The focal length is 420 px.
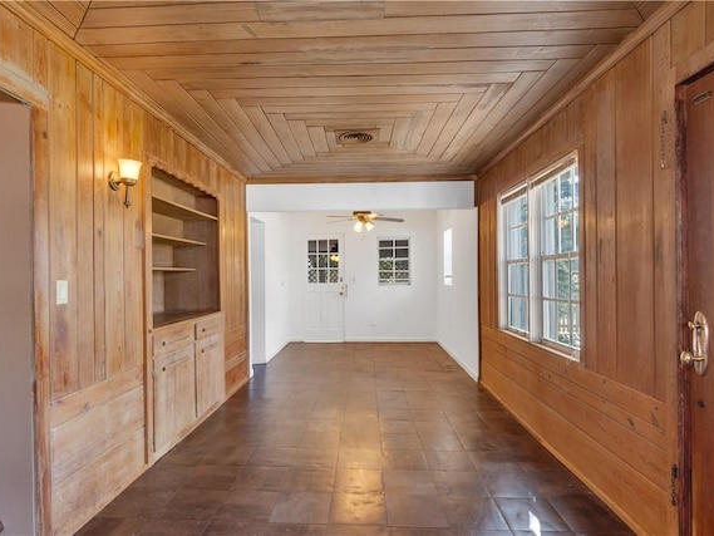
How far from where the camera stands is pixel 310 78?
249cm

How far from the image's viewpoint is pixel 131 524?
2.16m

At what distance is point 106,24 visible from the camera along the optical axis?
1918 millimetres

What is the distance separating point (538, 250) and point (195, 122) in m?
2.85

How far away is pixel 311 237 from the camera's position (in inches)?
315

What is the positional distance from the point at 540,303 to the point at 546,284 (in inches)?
6.5

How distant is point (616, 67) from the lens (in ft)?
7.27

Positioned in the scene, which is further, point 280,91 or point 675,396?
point 280,91

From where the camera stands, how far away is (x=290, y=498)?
2409 millimetres

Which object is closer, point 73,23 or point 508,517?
point 73,23

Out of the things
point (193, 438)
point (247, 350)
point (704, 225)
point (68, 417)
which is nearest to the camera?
point (704, 225)

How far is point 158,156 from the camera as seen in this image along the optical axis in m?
3.00

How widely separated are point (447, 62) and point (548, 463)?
2603mm

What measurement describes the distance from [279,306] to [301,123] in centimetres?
433

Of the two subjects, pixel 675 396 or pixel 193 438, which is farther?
pixel 193 438

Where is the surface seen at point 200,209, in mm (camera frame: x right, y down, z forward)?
(-1575, -591, 4203)

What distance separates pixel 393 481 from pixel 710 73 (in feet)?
8.34

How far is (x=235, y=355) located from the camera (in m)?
4.71

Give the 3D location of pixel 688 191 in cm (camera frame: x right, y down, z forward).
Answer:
(136, -32, 178)

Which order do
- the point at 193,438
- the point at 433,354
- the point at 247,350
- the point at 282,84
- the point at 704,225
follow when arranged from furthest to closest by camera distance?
the point at 433,354 > the point at 247,350 > the point at 193,438 > the point at 282,84 > the point at 704,225

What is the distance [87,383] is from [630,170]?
2.97m

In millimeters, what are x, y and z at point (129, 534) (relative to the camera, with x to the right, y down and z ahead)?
(-1137, 1330, 2087)

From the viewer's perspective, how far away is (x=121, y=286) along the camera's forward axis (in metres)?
2.53
